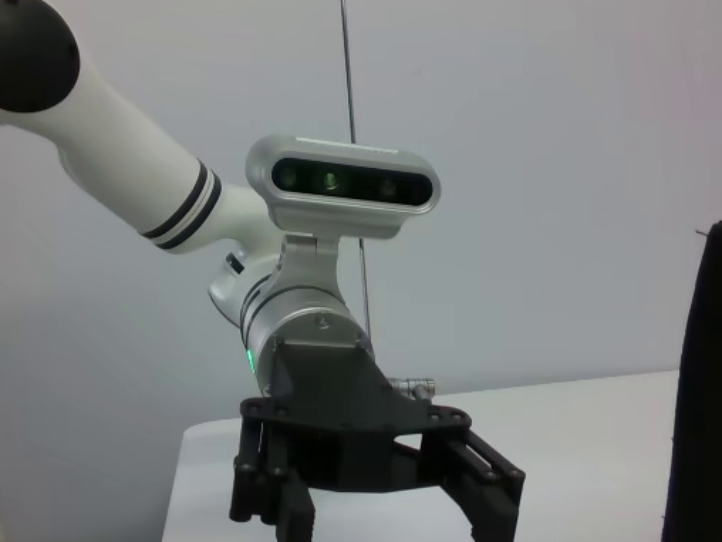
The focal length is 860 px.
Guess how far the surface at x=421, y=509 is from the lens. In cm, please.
58.3 cm.
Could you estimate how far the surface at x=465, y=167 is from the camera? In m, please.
0.872 m.
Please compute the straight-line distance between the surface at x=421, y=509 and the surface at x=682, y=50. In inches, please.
22.1 in.
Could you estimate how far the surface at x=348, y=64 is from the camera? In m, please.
0.842 m.
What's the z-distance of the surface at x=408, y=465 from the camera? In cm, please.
35.5 cm.
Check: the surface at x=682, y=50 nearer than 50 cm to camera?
No.
